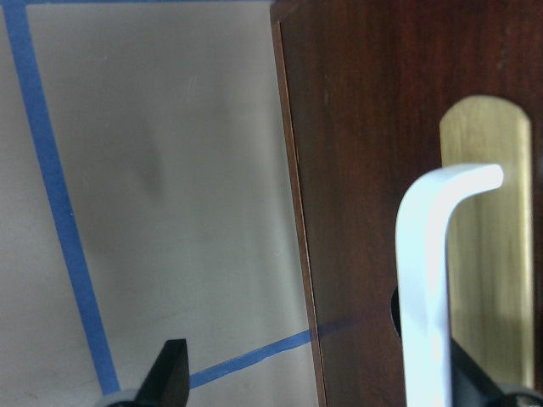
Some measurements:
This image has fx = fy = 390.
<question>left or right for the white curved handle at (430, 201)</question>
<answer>Hmm, right.</answer>
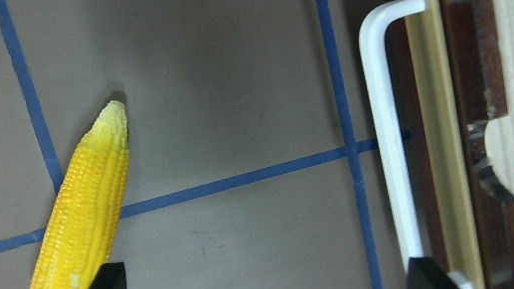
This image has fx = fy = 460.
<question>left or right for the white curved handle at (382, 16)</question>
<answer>Hmm, right.</answer>
